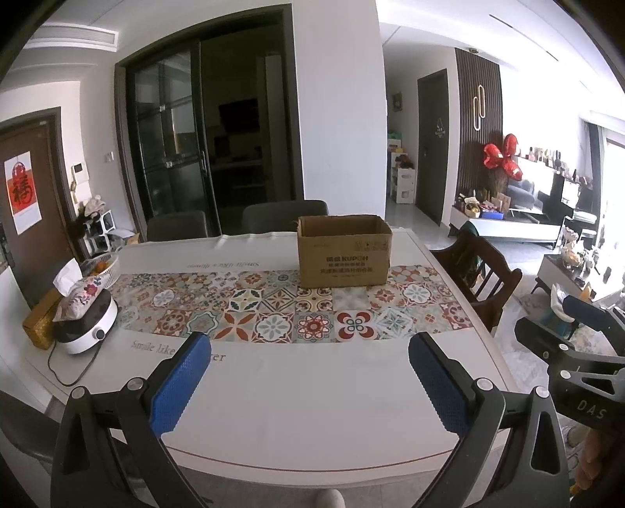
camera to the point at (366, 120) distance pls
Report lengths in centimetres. 136.1 centimetres or so.
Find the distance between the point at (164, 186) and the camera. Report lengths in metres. It's roughly 1.707 metres from the lens.
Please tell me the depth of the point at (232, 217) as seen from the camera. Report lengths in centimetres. Roughly 195.2 centimetres from the viewpoint.
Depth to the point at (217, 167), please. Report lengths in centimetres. Depth: 172.5 centimetres.
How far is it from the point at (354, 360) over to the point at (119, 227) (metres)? Approximately 2.371 metres.
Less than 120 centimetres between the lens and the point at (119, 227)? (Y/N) N
